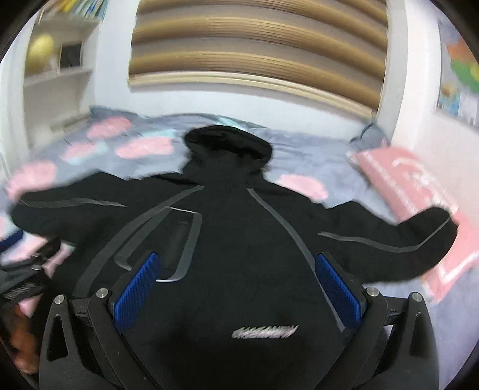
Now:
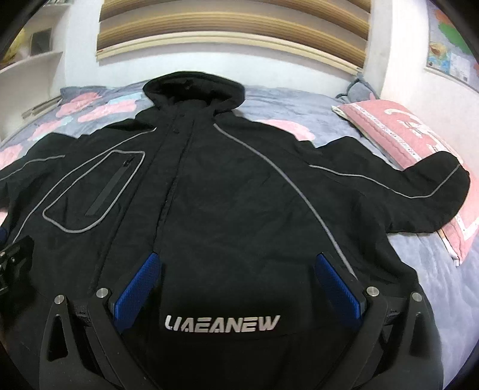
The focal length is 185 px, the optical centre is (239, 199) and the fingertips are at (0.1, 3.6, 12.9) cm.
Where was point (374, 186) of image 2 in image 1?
[366, 246]
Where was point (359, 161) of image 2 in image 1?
[358, 223]
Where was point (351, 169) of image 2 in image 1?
[350, 232]
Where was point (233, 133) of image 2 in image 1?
[262, 199]
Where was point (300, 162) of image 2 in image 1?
[311, 228]
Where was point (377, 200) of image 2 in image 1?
[365, 259]
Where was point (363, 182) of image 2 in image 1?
[358, 244]
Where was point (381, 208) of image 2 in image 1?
[369, 265]
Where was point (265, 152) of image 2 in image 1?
[287, 220]
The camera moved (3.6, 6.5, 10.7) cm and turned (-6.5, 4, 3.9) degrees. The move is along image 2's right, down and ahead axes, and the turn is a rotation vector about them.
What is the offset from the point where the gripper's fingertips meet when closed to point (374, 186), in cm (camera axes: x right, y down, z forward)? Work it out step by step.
Same point in image 1: (366, 246)
Lens distortion: too large to triangulate
Depth ≈ 22.9 cm
Right of the camera ≈ 20.9 cm
Down from the camera ≈ -2.1 cm
From the fingertips = (right, down, depth) − fingertips = (20.9, -2.1, 22.9) − (0.1, 3.6, 12.9) = (20.8, -5.7, 10.0) cm
Between the fingers? no
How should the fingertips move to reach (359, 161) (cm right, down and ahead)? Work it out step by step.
Same point in image 1: (358, 223)
Lens distortion: too large to triangulate
Depth ≈ 26.5 cm
Right of the camera ≈ 20.6 cm
Down from the camera ≈ -6.6 cm
From the fingertips = (right, down, depth) − fingertips = (20.6, -6.6, 26.5) − (0.1, 3.6, 12.9) = (20.5, -10.2, 13.6) cm
Between the fingers? no
